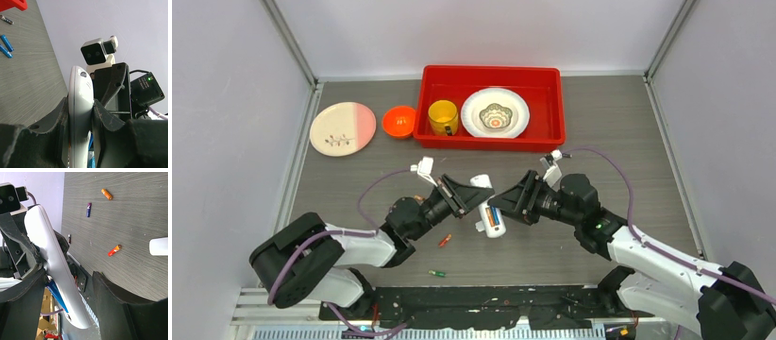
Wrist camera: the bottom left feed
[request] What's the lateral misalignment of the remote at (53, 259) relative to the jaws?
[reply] left: 14 mm
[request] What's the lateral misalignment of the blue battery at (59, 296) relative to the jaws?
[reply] left: 10 mm
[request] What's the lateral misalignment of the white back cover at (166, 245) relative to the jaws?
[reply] right: 145 mm
